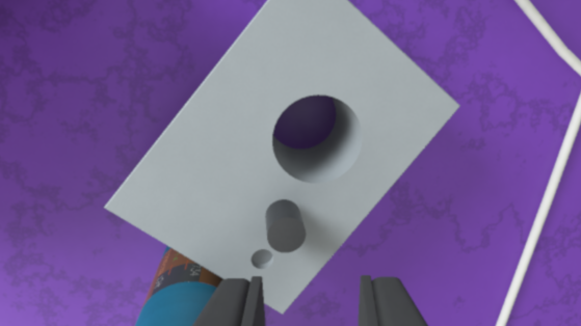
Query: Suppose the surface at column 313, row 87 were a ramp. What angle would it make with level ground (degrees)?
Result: 0
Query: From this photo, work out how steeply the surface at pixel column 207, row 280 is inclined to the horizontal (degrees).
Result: 89
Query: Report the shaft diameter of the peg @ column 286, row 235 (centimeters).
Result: 1.5
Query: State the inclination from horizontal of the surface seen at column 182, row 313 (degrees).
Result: 65
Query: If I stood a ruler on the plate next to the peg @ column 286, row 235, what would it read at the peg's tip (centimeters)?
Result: 1.8
